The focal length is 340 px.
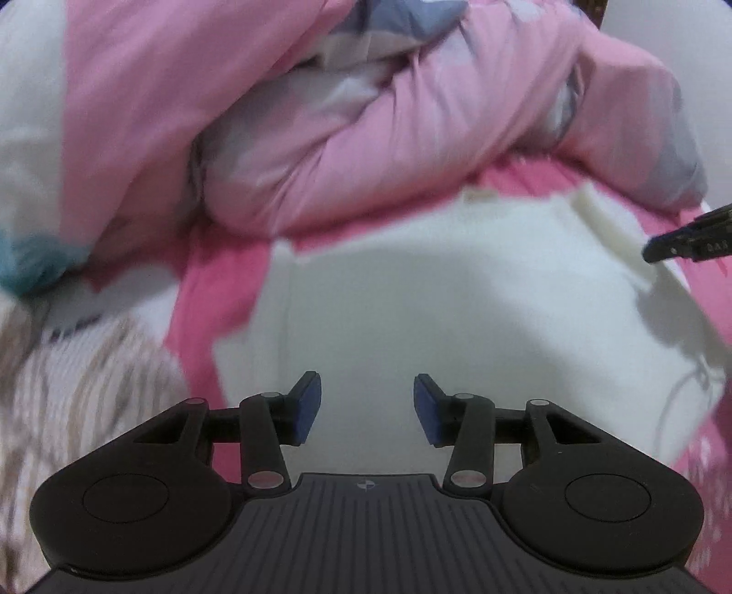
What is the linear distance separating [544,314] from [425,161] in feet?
0.587

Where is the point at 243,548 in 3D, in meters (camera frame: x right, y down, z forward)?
(-0.020, 0.040, 0.042)

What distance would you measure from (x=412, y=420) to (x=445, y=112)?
272mm

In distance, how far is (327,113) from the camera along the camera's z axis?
0.261m

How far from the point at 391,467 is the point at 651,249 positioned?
323 mm

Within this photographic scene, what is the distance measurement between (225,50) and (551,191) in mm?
391

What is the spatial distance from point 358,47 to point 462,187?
0.609ft

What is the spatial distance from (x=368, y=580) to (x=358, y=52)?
34.0 centimetres

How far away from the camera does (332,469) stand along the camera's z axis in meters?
0.193

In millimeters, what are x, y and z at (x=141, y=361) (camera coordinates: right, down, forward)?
(-162, 40, 204)

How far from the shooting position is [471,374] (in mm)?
237

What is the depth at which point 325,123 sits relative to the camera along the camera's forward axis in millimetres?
265

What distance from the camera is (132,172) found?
6.34 inches

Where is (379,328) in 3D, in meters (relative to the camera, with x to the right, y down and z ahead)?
(0.009, 0.017, 0.253)

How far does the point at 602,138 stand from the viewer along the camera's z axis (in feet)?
1.184

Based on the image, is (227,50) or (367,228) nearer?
(227,50)

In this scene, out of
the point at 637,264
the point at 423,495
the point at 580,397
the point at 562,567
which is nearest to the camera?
the point at 562,567

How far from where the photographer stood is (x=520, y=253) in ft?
0.998

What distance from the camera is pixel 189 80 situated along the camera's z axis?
0.482 ft

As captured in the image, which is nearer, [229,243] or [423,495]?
[423,495]

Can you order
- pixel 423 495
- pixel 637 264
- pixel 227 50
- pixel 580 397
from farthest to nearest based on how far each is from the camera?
1. pixel 637 264
2. pixel 580 397
3. pixel 227 50
4. pixel 423 495

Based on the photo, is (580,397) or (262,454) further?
(580,397)

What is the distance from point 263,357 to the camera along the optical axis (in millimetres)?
217
